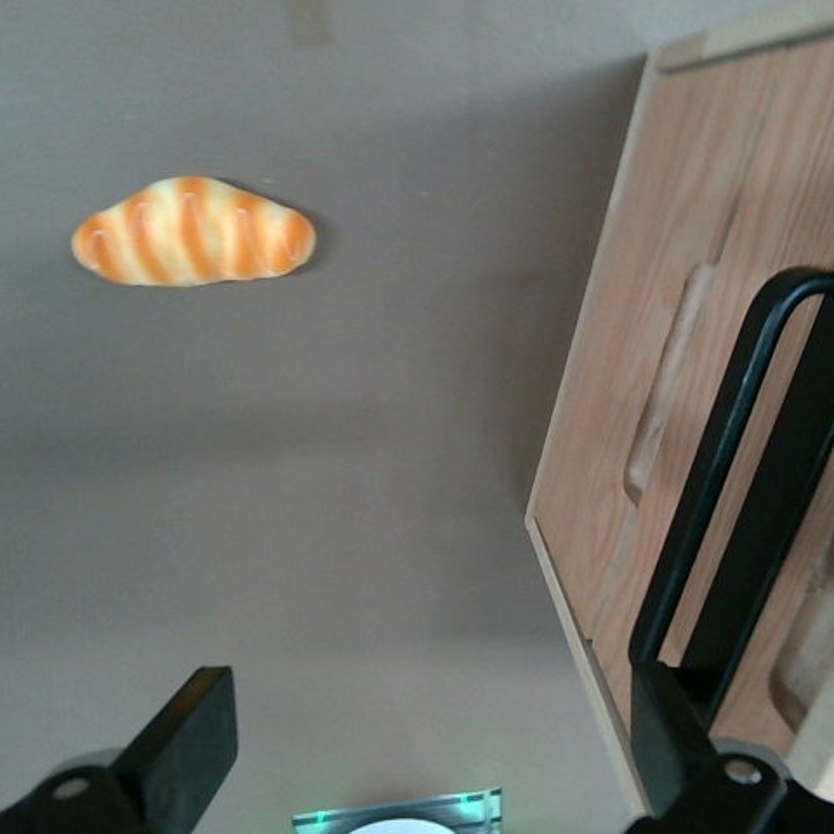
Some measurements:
Judging by the image, how wide do you think the roll is?
A) 3.4 cm B) 6.3 cm

B

Estimate the distance between the camera and the black bar handle.
A) 11.8 cm B) 24.2 cm

B

What's the distance to the roll from the camera position?
A) 59.5 cm B) 38.7 cm

B

